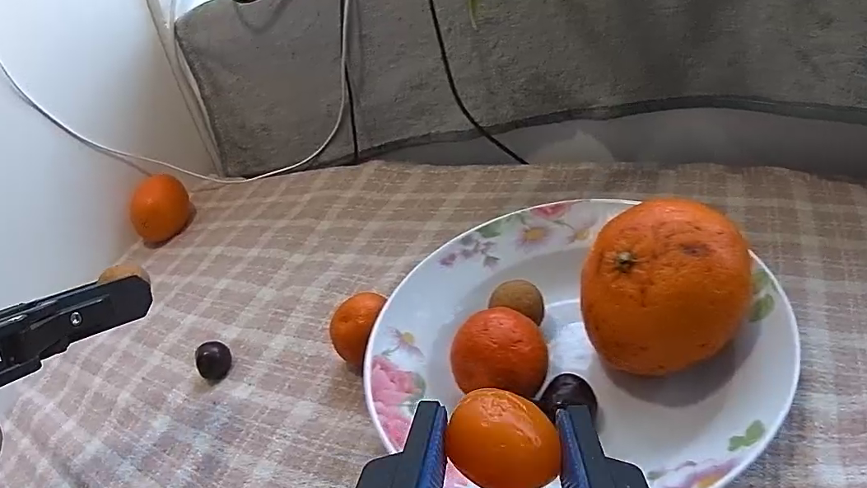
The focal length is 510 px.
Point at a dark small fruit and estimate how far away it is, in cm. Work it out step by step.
Position in the image: (568, 389)
Edge pixels: (538, 397), (595, 397)
Apparent span = 595 − 538 = 57 px
Real span ≈ 2.2 cm
Distance = focal length × real span / apparent span = 510 × 2.2 / 57 = 19.7 cm
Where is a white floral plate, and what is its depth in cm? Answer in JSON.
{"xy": [696, 426], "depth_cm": 17.4}
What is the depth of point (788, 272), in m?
0.243
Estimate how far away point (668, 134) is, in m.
0.358
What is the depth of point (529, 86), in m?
0.364
